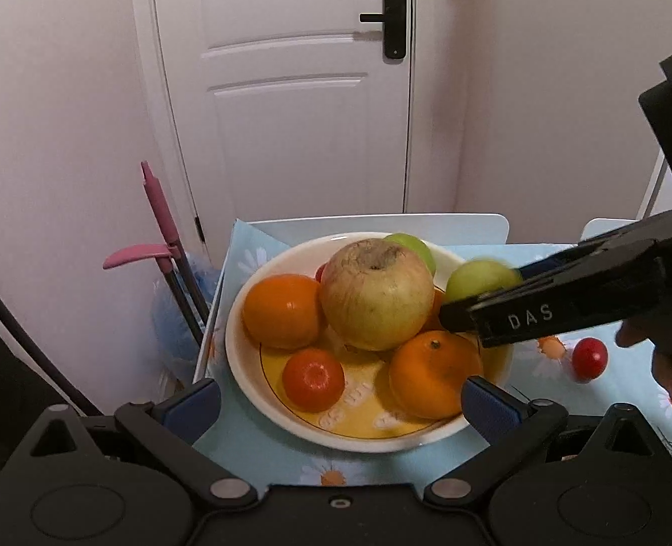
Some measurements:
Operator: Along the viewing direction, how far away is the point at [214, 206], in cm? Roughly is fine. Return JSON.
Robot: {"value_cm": 128}
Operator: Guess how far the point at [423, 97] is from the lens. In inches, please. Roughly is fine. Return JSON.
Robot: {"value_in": 42}
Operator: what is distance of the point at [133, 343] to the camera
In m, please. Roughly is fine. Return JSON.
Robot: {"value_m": 0.91}
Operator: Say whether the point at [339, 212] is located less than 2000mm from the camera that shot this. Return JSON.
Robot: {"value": true}
